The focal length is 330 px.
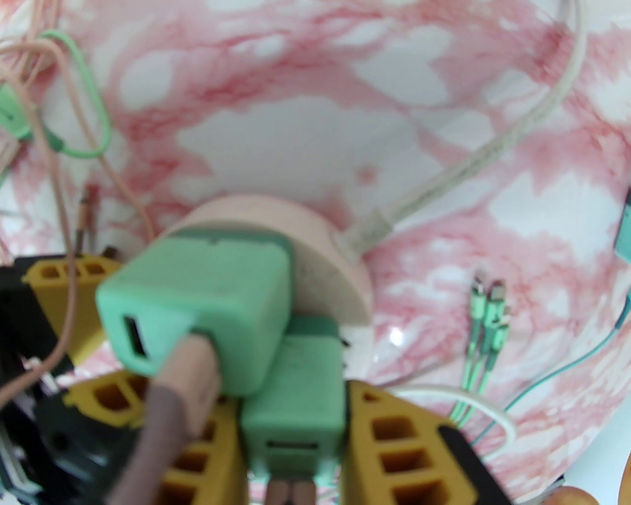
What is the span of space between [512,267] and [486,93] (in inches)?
3.28

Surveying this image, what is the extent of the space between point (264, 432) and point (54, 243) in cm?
16.4

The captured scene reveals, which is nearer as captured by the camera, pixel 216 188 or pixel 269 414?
pixel 269 414

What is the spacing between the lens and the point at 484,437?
7.12 inches

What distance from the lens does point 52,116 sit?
127mm

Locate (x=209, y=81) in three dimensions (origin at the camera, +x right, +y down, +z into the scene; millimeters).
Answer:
(-35, -64, 119)

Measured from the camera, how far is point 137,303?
63 mm

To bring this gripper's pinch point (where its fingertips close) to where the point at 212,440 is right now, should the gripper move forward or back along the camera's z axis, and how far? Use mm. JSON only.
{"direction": "back", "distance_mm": 30}

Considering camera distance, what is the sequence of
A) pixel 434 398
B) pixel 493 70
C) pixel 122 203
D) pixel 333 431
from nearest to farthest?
pixel 333 431
pixel 493 70
pixel 122 203
pixel 434 398

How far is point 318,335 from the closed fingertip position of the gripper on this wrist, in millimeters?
22

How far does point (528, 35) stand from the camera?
0.10 m

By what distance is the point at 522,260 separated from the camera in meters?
0.13

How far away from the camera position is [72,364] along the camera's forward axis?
0.12 meters

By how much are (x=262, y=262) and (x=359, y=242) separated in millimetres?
42

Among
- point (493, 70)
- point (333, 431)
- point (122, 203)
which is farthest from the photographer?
point (122, 203)

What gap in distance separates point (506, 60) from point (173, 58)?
145mm

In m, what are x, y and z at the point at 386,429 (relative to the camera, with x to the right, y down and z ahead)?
(0.023, 0.048, 0.070)

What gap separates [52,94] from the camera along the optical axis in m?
0.12

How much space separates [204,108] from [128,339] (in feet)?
0.31

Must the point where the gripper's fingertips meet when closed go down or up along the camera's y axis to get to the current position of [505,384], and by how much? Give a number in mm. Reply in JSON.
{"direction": "down", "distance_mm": 45}

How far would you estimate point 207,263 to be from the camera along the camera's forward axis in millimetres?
78

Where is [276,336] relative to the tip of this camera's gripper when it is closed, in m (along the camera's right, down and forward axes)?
(-0.007, -0.024, -0.009)

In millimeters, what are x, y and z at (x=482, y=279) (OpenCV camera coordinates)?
(90, 19, 138)

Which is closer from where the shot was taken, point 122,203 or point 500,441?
point 122,203

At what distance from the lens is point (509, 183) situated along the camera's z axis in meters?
0.12

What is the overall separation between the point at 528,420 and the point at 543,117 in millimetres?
224

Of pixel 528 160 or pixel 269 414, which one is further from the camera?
pixel 528 160
